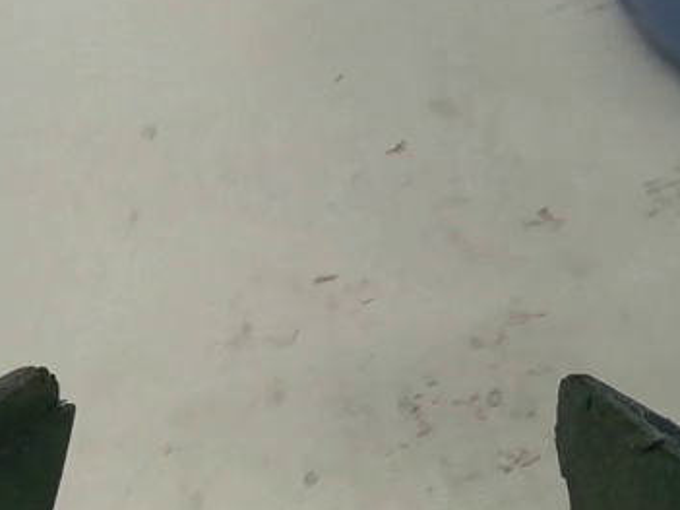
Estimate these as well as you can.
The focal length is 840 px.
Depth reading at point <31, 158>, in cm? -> 52.9
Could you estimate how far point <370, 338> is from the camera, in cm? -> 44.2
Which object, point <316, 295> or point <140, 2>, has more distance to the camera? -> point <140, 2>
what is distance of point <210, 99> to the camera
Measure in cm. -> 53.1
